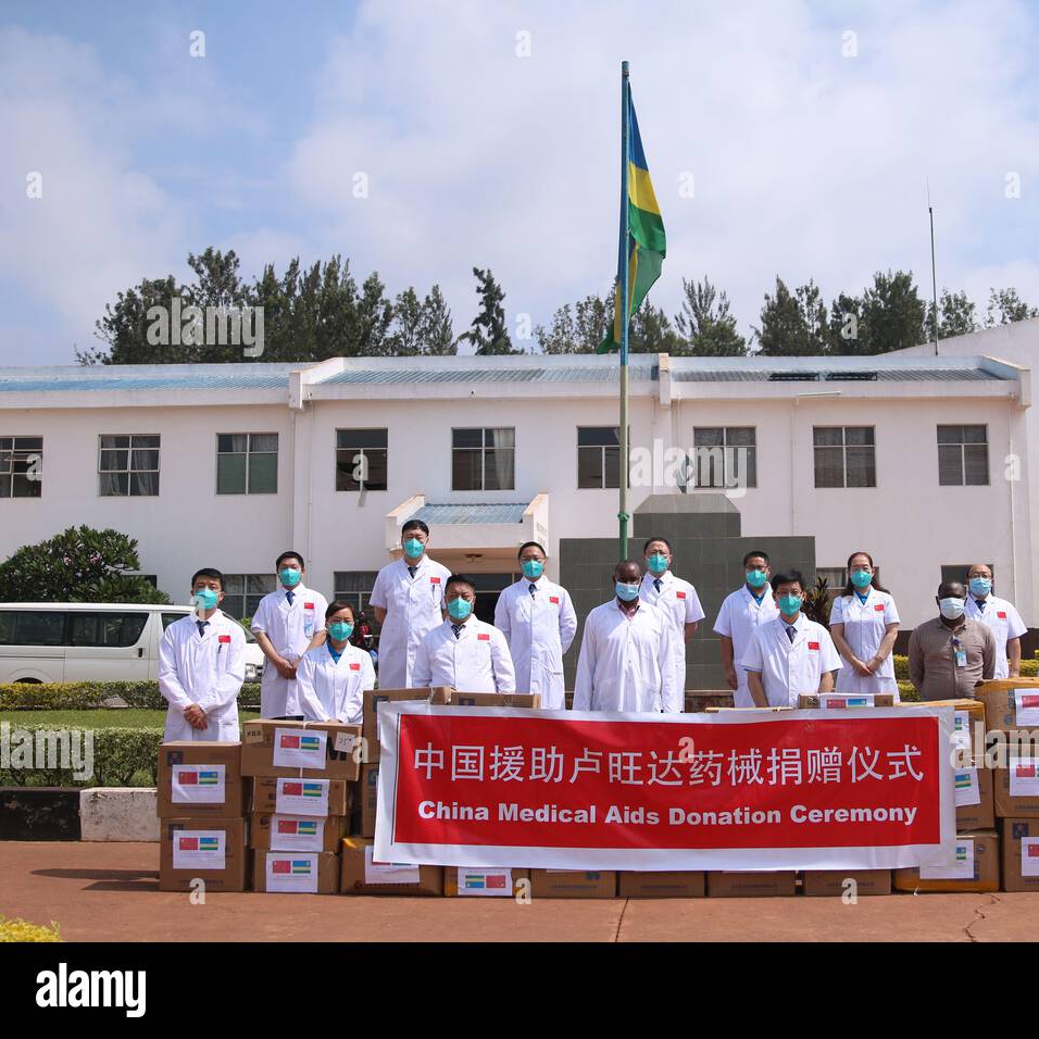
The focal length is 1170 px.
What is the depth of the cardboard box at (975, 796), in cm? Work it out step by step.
Edge pixels: (974, 765), (975, 831)
True span: about 35.2 cm
Span in the image = sqrt((975 - 974)^2 + (831 - 765)^2) = 66 px
Distance = focal length * true span / span in the image = 1170 * 35.2 / 66 = 624.0 cm
